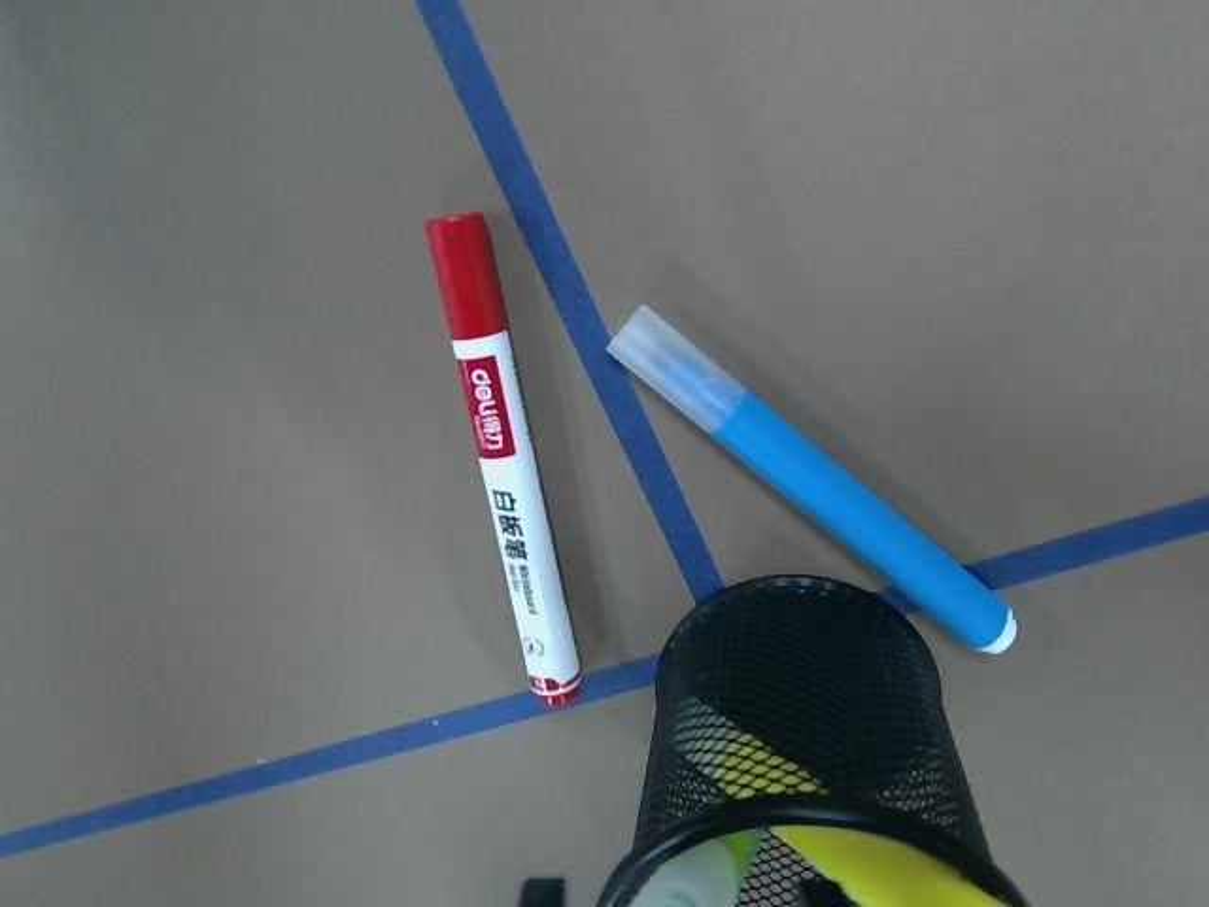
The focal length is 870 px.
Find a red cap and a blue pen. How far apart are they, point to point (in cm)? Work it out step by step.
Red cap: pixel (459, 240), depth ~ 21.8 cm
Blue pen: pixel (648, 344), depth ~ 22.1 cm
Difference across the image ~ 5.4 cm
Depth difference = 22.1 - 21.8 = 0.3 cm
Distance = sqrt(difference across the image**2 + depth difference**2) = sqrt(5.4**2 + 0.3**2) = 5.4 cm
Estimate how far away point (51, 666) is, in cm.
30.6
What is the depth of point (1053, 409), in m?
0.22
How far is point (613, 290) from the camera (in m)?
0.23
